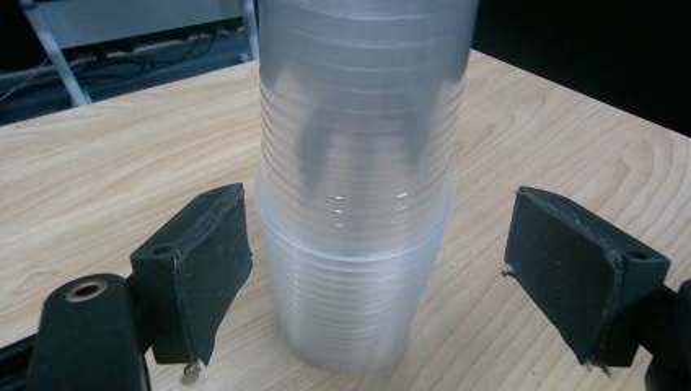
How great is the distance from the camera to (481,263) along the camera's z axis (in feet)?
0.709

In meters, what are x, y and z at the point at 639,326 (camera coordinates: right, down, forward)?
(0.057, 0.025, 0.068)

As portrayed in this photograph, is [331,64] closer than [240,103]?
Yes

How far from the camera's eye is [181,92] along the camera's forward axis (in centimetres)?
35.5

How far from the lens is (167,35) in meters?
1.827

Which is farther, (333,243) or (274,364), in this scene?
(274,364)

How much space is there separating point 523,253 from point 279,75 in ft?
0.258

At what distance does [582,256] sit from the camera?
7.4 centimetres

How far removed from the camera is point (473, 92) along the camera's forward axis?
379mm

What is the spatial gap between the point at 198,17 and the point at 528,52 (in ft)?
4.224

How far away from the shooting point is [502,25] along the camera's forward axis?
101.0cm

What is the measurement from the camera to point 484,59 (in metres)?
0.443

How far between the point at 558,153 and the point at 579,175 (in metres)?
0.029

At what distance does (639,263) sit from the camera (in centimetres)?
6.5

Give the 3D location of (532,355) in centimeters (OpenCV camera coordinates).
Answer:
(9.3, 8.0, 17.6)

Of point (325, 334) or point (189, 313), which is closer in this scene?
point (189, 313)

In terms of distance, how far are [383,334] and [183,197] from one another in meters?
0.171

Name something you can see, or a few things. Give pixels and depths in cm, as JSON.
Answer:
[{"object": "table", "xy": [106, 180], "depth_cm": 25.8}]
